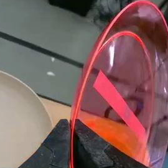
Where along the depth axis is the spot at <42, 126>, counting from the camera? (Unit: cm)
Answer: 27.3 centimetres.
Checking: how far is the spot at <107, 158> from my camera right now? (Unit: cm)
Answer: Maybe 6.6 centimetres.
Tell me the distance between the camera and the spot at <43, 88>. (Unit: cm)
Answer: It's roughly 146.9 centimetres from the lens.
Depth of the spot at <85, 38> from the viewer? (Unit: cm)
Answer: It's 213.5 centimetres away.
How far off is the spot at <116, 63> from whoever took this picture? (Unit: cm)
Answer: 16.3 centimetres, roughly.
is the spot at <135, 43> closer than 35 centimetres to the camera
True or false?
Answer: True.
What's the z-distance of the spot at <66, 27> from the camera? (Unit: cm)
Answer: I'd say 211.1 centimetres.
